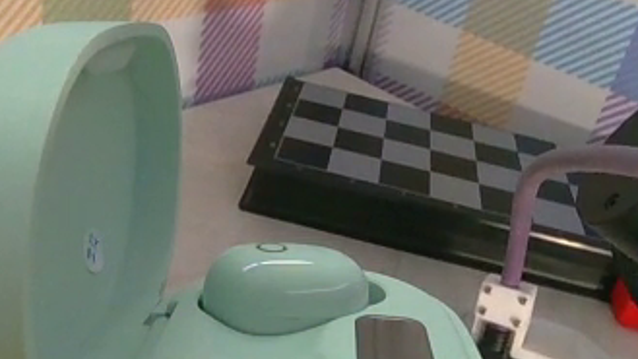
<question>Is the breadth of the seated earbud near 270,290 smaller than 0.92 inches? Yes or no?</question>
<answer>yes</answer>
